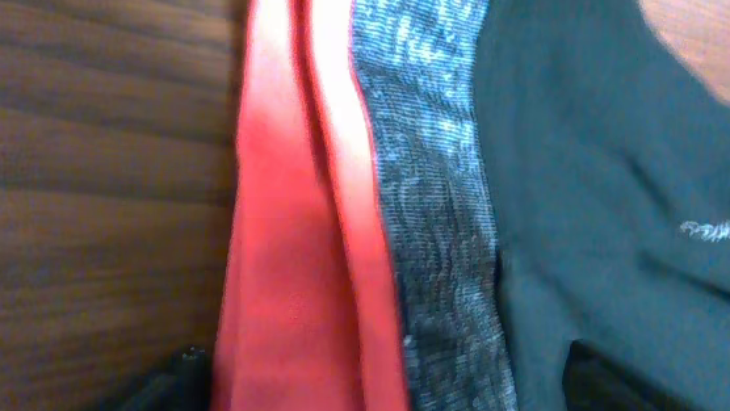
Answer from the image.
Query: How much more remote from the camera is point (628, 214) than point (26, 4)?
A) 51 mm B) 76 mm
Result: B
